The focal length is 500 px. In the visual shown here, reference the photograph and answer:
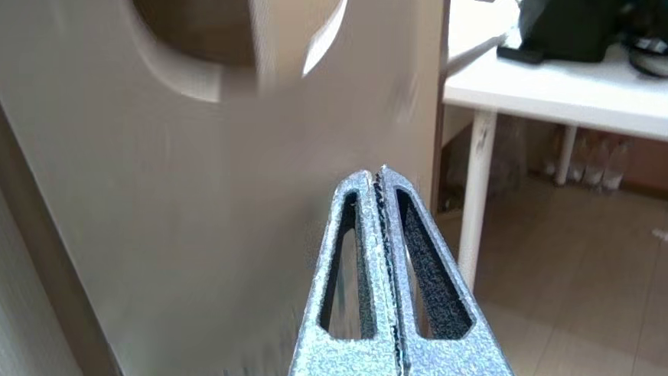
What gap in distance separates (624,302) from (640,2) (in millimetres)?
847

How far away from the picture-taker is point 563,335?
49.79 inches

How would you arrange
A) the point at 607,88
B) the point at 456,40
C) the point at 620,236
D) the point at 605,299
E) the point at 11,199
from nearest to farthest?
1. the point at 11,199
2. the point at 607,88
3. the point at 456,40
4. the point at 605,299
5. the point at 620,236

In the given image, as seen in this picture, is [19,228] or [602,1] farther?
[602,1]

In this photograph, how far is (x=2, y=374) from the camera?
13.5 centimetres

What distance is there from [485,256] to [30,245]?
4.972ft

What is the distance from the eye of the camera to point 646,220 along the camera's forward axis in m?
1.658

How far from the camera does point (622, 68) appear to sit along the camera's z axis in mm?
845

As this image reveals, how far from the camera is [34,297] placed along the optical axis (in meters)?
0.137

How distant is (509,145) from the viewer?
5.655ft

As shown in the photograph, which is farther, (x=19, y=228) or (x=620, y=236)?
(x=620, y=236)

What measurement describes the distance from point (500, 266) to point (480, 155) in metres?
0.714

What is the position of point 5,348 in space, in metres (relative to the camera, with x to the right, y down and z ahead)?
(-0.091, 0.044, 0.134)

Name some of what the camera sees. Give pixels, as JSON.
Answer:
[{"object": "white sign", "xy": [183, 195]}]

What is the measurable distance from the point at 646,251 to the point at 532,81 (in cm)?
103.2

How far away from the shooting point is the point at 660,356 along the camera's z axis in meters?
1.199

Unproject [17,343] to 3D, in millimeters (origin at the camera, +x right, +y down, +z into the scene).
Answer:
(-89, 44, 136)

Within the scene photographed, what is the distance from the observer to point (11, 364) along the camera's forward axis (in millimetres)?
137
